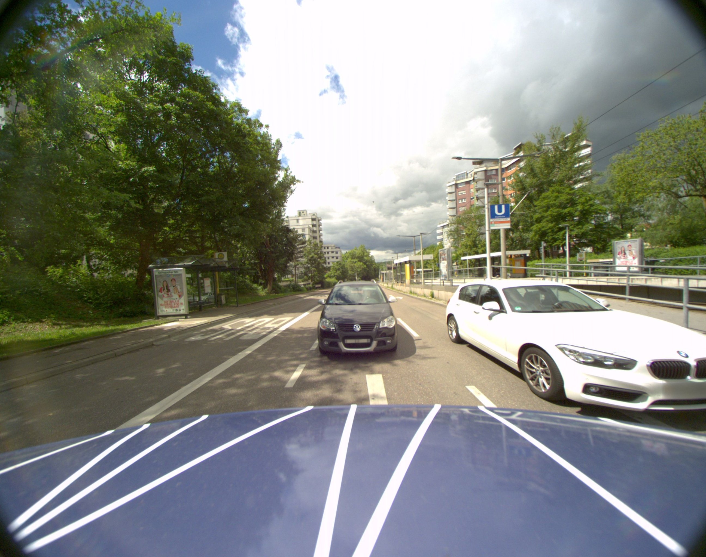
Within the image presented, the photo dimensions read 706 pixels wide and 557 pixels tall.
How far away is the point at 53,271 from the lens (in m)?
18.4

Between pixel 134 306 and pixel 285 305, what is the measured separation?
27.2ft

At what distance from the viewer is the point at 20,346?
6901 millimetres

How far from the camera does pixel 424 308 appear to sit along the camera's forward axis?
1289cm

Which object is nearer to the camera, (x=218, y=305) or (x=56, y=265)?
(x=218, y=305)

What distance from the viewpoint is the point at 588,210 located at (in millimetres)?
38545

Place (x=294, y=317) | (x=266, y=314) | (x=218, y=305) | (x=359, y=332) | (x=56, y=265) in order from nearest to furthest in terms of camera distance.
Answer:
(x=359, y=332), (x=294, y=317), (x=266, y=314), (x=218, y=305), (x=56, y=265)

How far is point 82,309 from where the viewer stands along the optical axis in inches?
471

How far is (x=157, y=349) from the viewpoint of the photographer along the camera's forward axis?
672 centimetres

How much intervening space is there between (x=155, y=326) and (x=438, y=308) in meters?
12.5

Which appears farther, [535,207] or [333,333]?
[535,207]

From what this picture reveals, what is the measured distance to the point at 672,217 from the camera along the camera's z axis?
28701mm

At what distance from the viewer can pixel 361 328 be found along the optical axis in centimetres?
463

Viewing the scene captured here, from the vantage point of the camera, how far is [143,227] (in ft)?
44.2

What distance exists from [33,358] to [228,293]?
747 inches

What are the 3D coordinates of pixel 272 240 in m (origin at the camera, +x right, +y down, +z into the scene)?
(-10.34, -5.08, 31.21)

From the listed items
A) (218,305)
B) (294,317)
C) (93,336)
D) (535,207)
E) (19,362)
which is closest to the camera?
(19,362)

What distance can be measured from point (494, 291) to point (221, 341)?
7.18m

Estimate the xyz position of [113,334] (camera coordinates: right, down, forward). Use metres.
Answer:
(-7.82, 1.73, 8.04)

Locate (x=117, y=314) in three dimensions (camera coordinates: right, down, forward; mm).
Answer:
(-11688, 1642, 12212)

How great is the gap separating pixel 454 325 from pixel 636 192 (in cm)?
3377

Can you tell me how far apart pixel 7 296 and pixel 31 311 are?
50.2 inches
